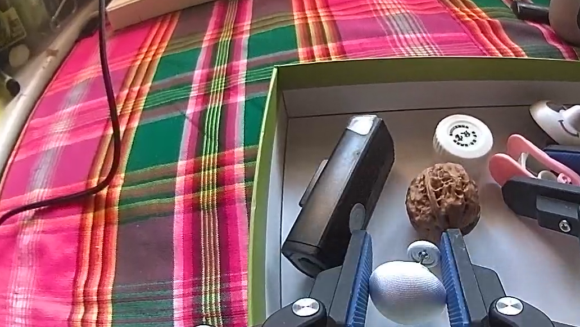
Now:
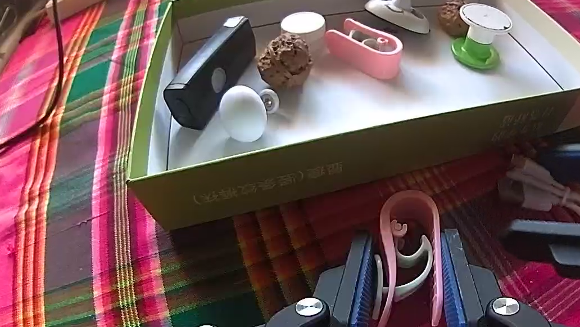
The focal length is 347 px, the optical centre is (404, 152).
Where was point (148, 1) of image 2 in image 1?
[234, 28]
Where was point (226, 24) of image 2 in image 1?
[356, 128]
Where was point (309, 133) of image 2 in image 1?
hidden
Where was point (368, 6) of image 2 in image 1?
[535, 114]
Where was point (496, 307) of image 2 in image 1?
on the gripper
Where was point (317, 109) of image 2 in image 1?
hidden
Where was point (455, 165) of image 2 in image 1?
out of view
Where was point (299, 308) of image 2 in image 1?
on the gripper
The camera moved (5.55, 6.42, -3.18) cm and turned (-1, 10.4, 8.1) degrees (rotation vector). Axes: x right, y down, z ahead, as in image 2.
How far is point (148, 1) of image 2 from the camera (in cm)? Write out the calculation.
Match in image 1: (234, 28)
Lens distortion: too large to triangulate
Estimated depth ~ 24.0 cm
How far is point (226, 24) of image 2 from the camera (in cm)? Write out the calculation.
Match in image 1: (356, 128)
Lens distortion: too large to triangulate
Estimated depth ~ 16.7 cm
